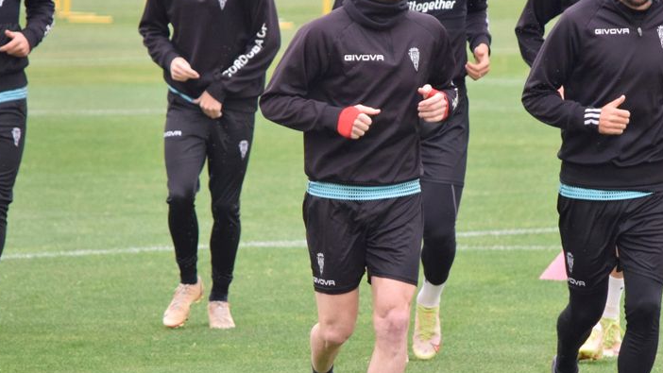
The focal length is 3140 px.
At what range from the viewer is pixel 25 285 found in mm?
20278

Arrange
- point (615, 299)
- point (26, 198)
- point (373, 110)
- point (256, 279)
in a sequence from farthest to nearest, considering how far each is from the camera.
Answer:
point (26, 198), point (256, 279), point (615, 299), point (373, 110)

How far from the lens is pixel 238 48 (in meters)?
18.0

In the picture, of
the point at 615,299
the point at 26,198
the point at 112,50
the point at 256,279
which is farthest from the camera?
the point at 112,50

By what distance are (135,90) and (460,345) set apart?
29.6 m

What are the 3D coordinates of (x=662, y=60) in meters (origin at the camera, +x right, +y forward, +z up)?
(1.39, 13.17, 0.53)

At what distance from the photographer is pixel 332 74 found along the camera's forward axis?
42.5 feet

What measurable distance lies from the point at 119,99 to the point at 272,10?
2582 centimetres

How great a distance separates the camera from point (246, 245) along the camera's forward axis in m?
23.3

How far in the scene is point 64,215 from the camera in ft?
84.0

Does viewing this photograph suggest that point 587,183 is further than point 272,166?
No

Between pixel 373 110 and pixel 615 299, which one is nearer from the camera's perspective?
pixel 373 110

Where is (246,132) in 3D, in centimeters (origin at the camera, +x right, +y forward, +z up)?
(-49, 1810, 31)

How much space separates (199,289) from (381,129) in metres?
5.81

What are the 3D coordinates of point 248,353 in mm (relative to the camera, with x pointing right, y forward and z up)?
(-442, 16815, -894)

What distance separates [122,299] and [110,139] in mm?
15559

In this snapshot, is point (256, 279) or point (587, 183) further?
point (256, 279)

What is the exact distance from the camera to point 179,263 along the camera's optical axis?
1837 centimetres

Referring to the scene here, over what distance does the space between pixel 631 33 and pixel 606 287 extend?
1.10 metres

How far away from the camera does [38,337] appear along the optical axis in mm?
17367

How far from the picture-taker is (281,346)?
1717 cm

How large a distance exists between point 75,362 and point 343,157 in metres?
3.84

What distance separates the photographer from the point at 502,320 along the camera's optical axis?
18414 millimetres
